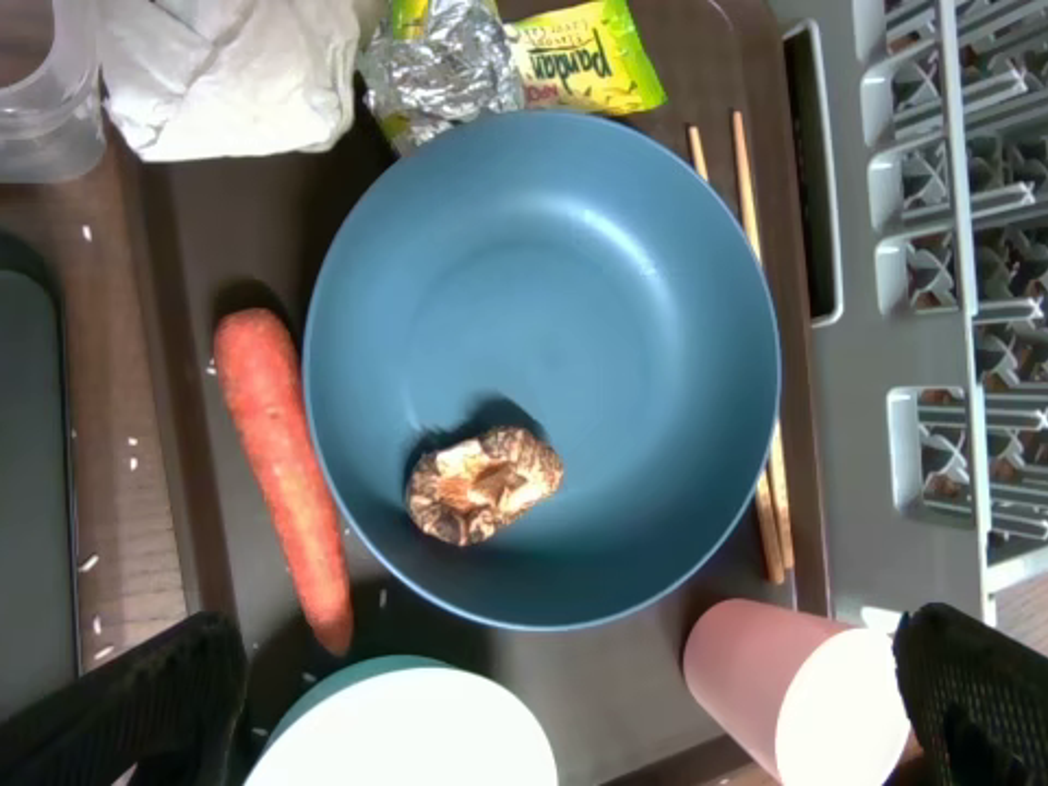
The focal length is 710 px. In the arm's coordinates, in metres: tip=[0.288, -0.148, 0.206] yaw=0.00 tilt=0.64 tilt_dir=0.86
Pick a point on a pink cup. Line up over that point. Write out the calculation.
Pink cup: at (789, 673)
Where the gripper would land: (355, 491)
Offset right in the picture ≈ 0.162 m
Offset up in the picture ≈ -0.075 m
Picture right, in the arm's axes = (cos(yaw), sin(yaw)) = (cos(0.00), sin(0.00)) = (1.000, 0.000)
Picture up, in the arm's axes = (-sin(yaw), cos(yaw)) = (0.000, 1.000)
Move = offset right × picture right + offset up × picture up = 0.162 × (1.000, 0.000) + (-0.075) × (0.000, 1.000) = (0.162, -0.075) m
New position = tip + move = (0.288, -0.148) + (0.162, -0.075) = (0.450, -0.223) m
Length of the move = √(0.162² + (-0.075)²) = 0.179 m
Lined up already (within 0.02 m)? 0.179 ≥ 0.02, so no
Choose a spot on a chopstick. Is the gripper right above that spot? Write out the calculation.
Chopstick: at (773, 560)
Where the gripper would land: (355, 491)
Offset right in the picture ≈ 0.220 m
Offset up in the picture ≈ -0.050 m
Picture right, in the arm's axes = (cos(yaw), sin(yaw)) = (cos(0.00), sin(0.00)) = (1.000, 0.000)
Picture up, in the arm's axes = (-sin(yaw), cos(yaw)) = (0.000, 1.000)
Move = offset right × picture right + offset up × picture up = 0.220 × (1.000, 0.000) + (-0.050) × (0.000, 1.000) = (0.220, -0.050) m
New position = tip + move = (0.288, -0.148) + (0.220, -0.050) = (0.508, -0.198) m
Length of the move = √(0.220² + (-0.050)²) = 0.226 m
Lined up (within 0.02 m)? 0.226 ≥ 0.02, so no
